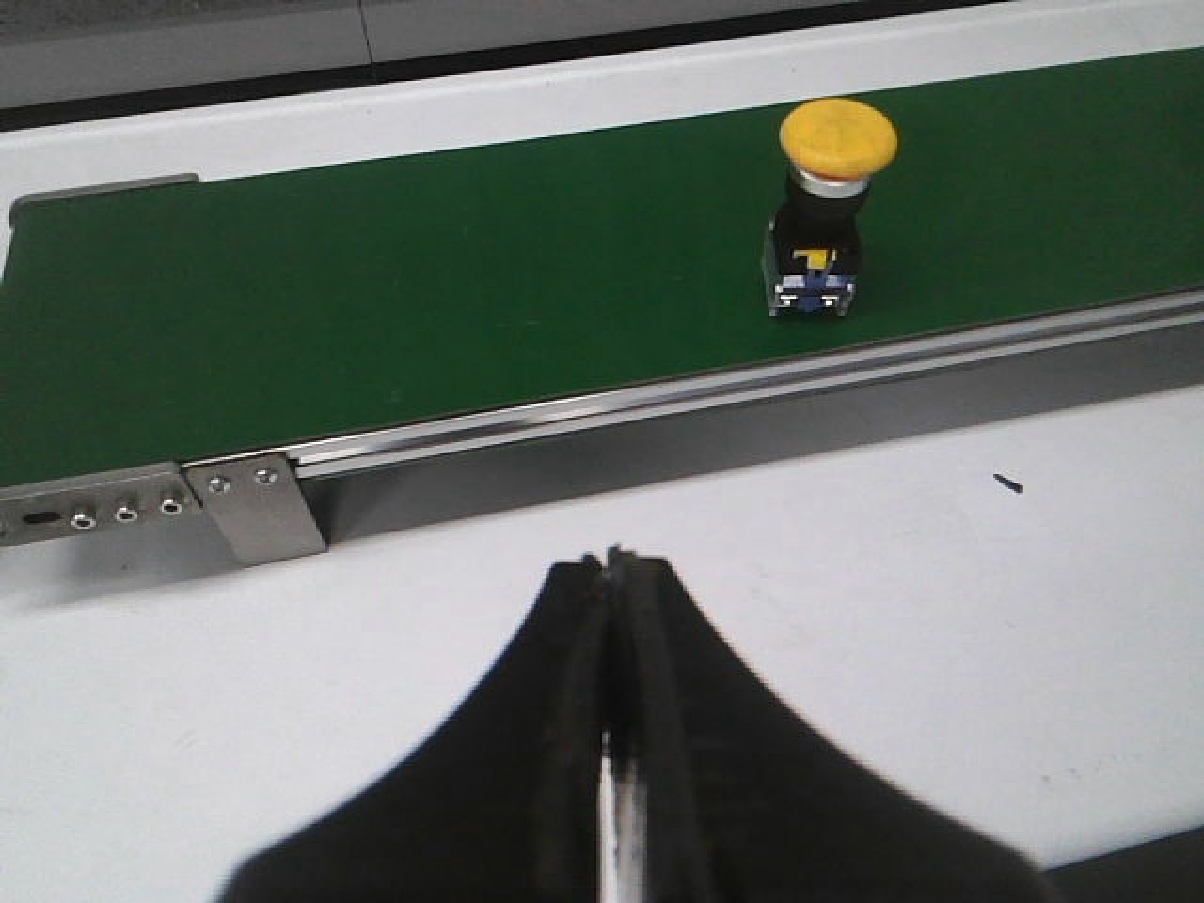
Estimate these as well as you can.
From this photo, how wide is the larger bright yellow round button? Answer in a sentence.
The physical width of the larger bright yellow round button comes out to 1.5 in.
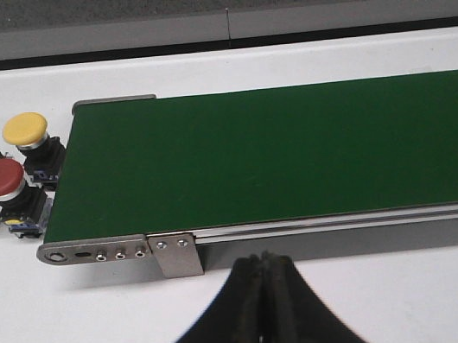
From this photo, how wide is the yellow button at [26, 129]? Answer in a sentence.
The physical width of the yellow button at [26, 129] comes out to 1.4 in.
